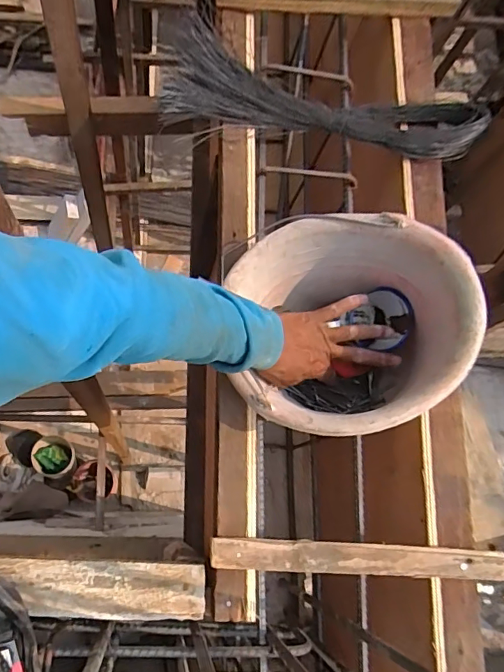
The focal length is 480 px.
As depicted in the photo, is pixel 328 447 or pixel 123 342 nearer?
pixel 123 342

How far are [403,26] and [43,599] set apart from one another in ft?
3.075

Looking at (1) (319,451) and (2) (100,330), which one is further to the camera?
(1) (319,451)

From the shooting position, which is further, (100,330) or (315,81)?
(315,81)

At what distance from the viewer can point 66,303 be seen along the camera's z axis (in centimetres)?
29.2

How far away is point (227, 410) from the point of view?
1.929 ft

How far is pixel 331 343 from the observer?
591mm

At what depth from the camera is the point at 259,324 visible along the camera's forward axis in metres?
0.495

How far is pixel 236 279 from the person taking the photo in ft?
1.996

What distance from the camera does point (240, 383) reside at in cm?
53.5

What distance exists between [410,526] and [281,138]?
865 mm

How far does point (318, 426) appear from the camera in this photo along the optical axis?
19.88 inches

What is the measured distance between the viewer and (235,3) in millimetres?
771

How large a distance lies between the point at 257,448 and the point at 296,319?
0.169 metres

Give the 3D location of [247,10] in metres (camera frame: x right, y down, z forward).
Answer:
(-0.023, -0.456, 0.783)

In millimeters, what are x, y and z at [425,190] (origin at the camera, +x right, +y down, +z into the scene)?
(218, -182, 745)

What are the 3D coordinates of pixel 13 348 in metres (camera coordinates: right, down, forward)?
(-0.140, 0.009, 0.258)

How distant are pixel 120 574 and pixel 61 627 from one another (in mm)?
161

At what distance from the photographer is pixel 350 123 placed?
74.7 centimetres

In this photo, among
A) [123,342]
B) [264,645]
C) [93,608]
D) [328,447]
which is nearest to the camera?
[123,342]

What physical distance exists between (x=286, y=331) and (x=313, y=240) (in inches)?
4.49

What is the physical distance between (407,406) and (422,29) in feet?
1.976

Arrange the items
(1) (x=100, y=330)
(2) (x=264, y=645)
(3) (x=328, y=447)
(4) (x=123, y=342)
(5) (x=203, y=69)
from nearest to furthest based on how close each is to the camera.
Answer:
1. (1) (x=100, y=330)
2. (4) (x=123, y=342)
3. (2) (x=264, y=645)
4. (5) (x=203, y=69)
5. (3) (x=328, y=447)
